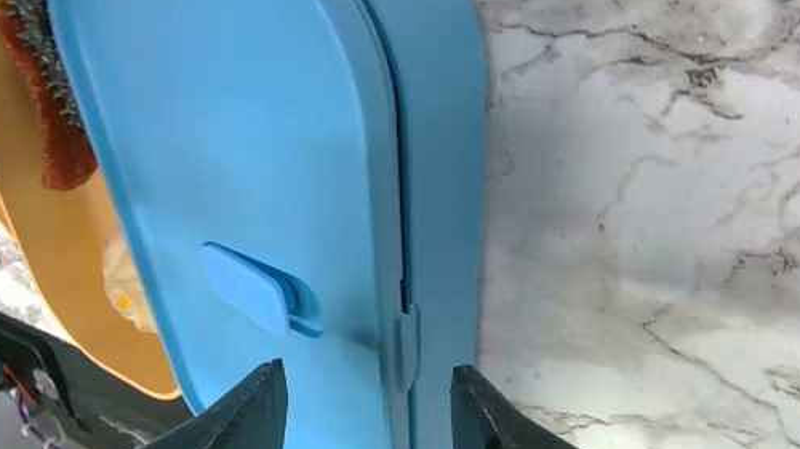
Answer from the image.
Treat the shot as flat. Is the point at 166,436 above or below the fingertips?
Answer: below
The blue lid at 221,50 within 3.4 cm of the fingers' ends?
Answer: no
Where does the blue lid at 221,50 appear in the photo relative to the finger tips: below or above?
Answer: above
